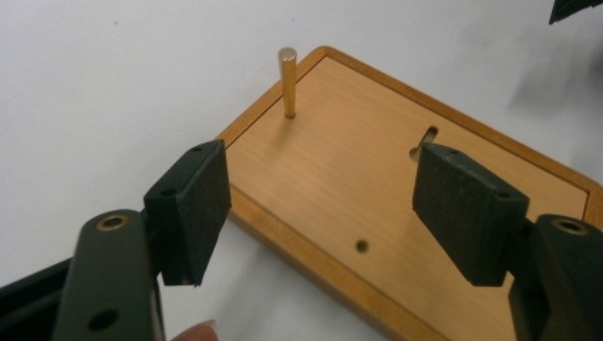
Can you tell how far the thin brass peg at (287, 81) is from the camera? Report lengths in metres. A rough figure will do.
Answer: Approx. 0.14 m.
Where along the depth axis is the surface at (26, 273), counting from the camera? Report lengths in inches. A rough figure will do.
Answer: Approx. 5 in.
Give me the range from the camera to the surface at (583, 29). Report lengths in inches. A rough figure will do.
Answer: Approx. 10 in.
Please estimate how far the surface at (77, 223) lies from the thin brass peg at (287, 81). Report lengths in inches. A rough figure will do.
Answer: Approx. 5 in.
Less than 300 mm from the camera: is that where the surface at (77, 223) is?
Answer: Yes.
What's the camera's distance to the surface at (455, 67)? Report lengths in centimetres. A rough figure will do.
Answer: Approx. 22 cm.
